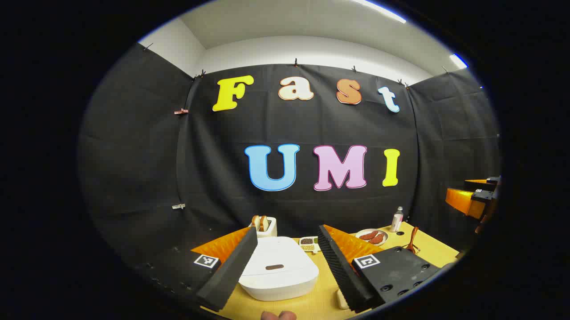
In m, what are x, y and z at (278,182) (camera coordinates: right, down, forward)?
(-0.035, 0.133, 0.817)

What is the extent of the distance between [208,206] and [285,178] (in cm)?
55.9

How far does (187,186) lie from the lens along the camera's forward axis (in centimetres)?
80.2

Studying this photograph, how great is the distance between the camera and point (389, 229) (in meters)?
0.647

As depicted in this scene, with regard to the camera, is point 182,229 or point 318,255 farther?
point 182,229

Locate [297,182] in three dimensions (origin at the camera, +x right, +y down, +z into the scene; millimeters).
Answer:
(76, 131, 817)

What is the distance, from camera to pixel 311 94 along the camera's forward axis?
826 mm

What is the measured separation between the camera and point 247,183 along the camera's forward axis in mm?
822

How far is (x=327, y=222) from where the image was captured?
80.2 centimetres

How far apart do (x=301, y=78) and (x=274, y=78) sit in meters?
0.194

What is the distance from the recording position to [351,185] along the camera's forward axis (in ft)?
2.646

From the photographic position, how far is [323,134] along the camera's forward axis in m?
0.819

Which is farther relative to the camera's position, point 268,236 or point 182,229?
point 182,229

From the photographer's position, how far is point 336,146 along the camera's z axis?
0.816 m

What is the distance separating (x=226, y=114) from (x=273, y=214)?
79.0cm

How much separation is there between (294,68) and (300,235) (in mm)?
1341

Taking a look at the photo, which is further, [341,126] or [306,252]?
[341,126]
